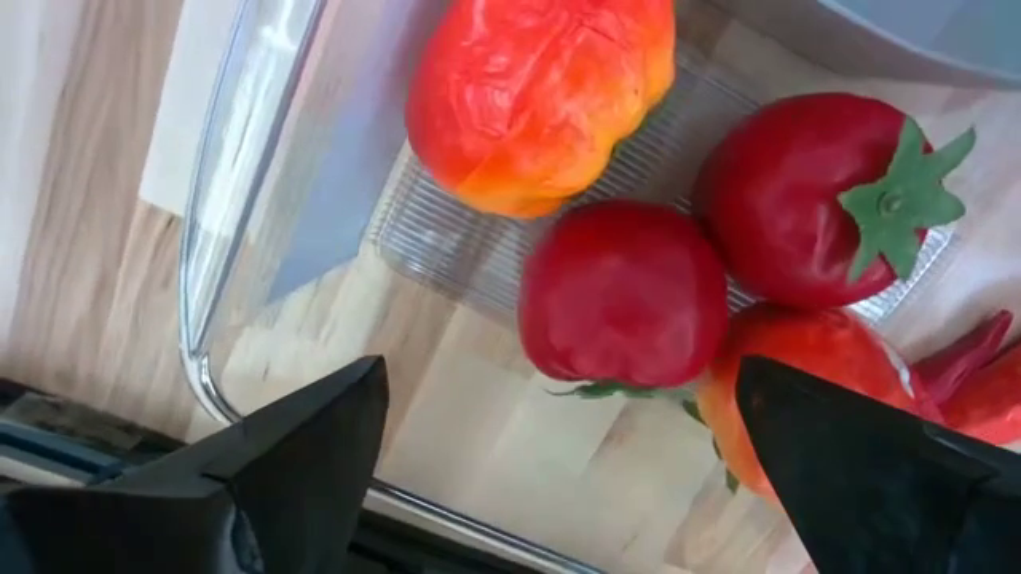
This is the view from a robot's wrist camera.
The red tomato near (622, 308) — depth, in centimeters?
14.4 cm

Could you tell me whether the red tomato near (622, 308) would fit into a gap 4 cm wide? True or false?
False

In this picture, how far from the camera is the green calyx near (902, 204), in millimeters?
135 mm

